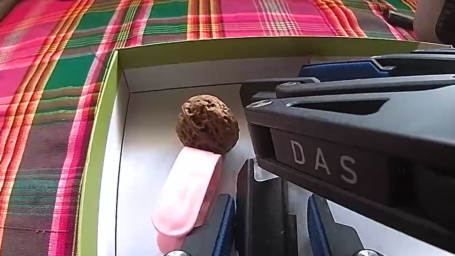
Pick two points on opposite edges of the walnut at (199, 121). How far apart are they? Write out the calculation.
Real size ≈ 2.9 cm
Opposite edges: (178, 116), (238, 130)
Size in the image = √((238 − 178)² + (130 − 116)²) = 62 px
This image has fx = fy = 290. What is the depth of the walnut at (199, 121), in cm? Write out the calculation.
Distance from the camera = focal length × real size / size in the image = 290 × 2.9 / 62 = 13.6 cm
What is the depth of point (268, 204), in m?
0.108
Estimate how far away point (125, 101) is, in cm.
15.7
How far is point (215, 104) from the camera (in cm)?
13.3
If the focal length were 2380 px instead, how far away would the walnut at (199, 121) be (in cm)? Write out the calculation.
Distance from the camera = focal length × real size / size in the image = 2380 × 2.9 / 62 = 111.3 cm
